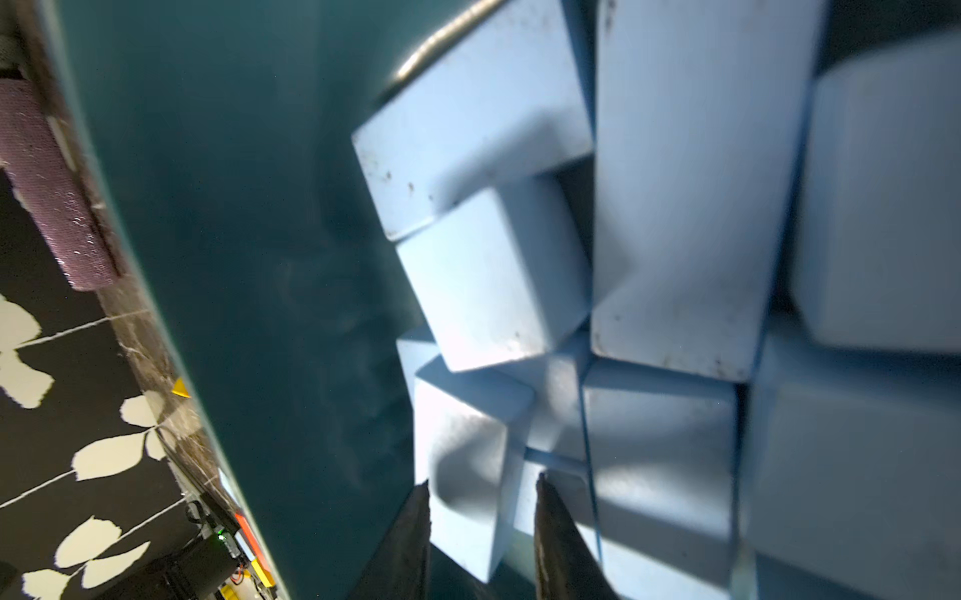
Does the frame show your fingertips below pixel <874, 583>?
no
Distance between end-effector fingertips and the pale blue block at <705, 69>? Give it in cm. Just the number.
10.1
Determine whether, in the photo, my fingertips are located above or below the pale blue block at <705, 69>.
below
